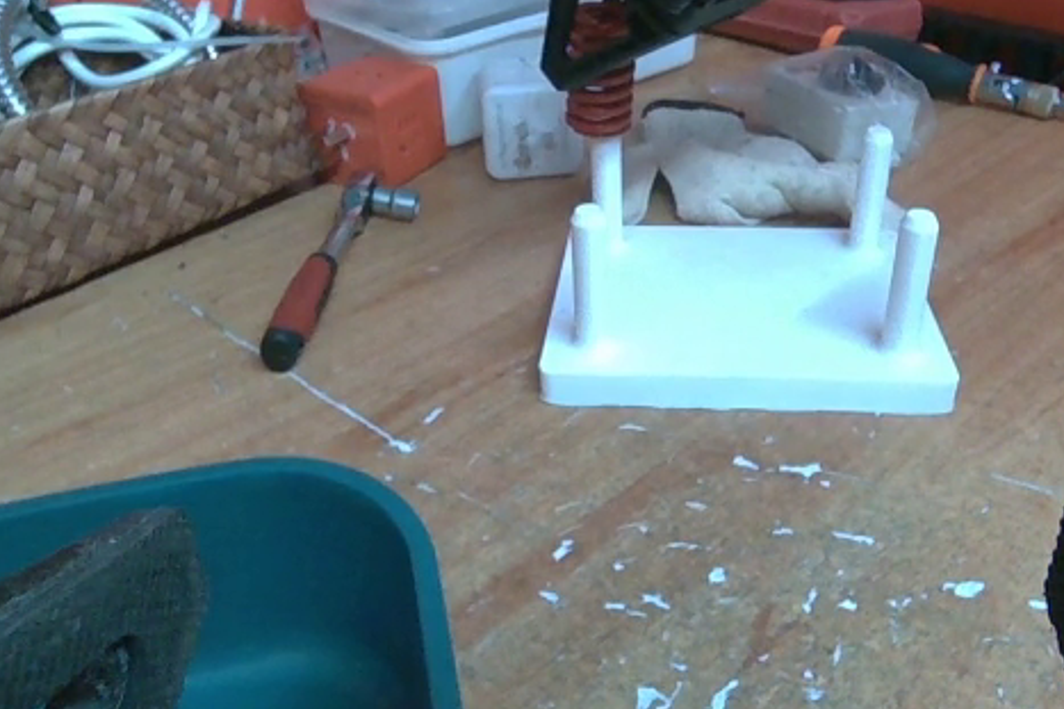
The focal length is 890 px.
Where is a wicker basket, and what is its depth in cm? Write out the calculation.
Position in the image: (5, 213)
Opposite edges: (49, 108), (110, 266)
Span in pixels = √((110 − 49)² + (266 − 108)²) = 169 px
Actual span ≈ 7.9 cm
Depth = focal length × actual span / span in pixels = 890 × 7.9 / 169 = 41.6 cm
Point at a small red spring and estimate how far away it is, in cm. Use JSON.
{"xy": [598, 110], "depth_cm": 38.3}
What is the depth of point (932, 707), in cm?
23.4
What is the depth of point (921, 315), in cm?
34.1
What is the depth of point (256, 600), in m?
0.236
